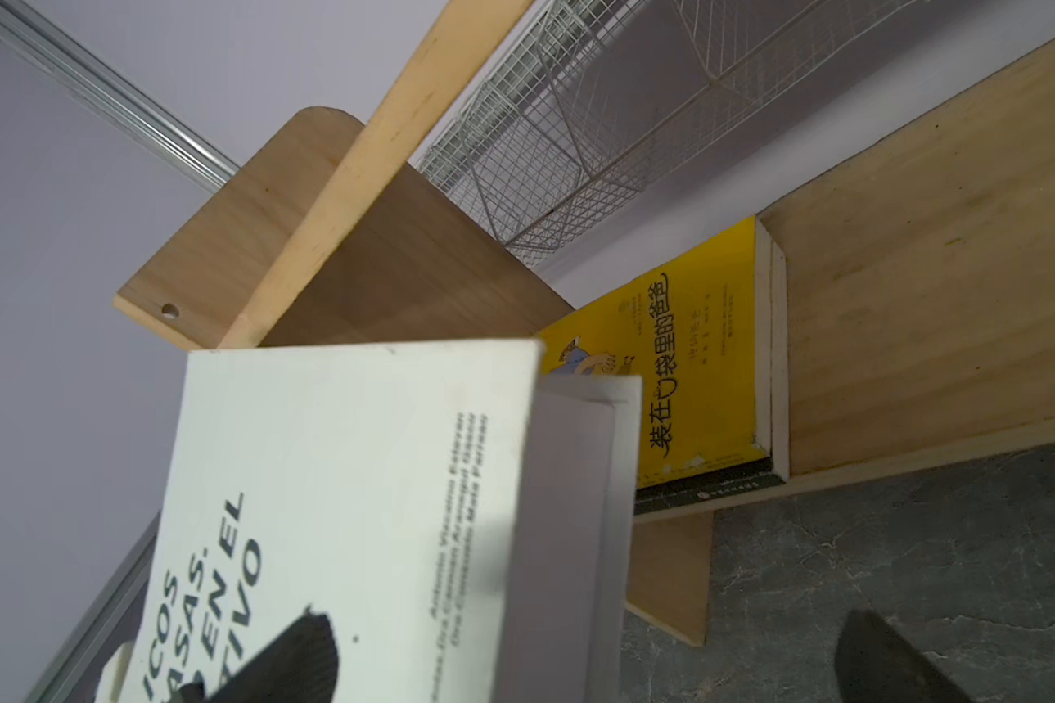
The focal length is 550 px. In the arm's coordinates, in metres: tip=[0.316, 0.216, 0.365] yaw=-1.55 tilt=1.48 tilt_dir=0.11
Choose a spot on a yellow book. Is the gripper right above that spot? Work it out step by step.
Yellow book: pixel (691, 367)
Going straight down, the gripper lands: below the image
Offset right in the image ≈ -0.018 m
Offset up in the image ≈ 0.185 m
Image right, in the arm's axes = (cos(yaw), sin(yaw)) = (cos(-1.55), sin(-1.55)) = (0.021, -1.000)
Image up, in the arm's axes = (-sin(yaw), cos(yaw)) = (1.000, 0.021)
Move = offset right · image right + offset up · image up = -0.018 · (0.021, -1.000) + 0.185 · (1.000, 0.021) = (0.185, 0.022) m
New position = tip + move = (0.316, 0.216) + (0.185, 0.022) = (0.501, 0.238) m
Distance to move = √(0.185² + 0.022²) = 0.186 m
Lined up (within 0.02 m)? 0.186 ≥ 0.02, so no
